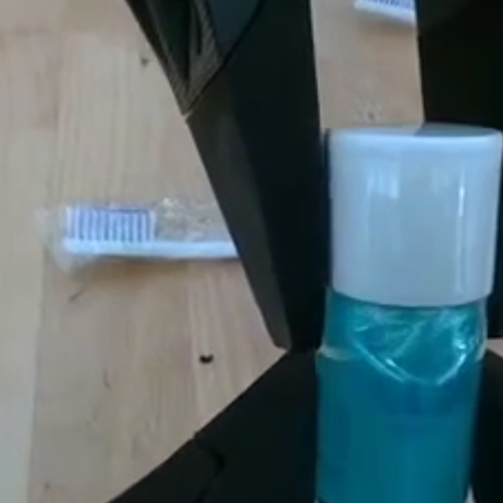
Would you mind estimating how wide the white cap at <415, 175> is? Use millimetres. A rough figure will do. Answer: 19
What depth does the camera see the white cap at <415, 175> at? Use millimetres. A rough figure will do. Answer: 80
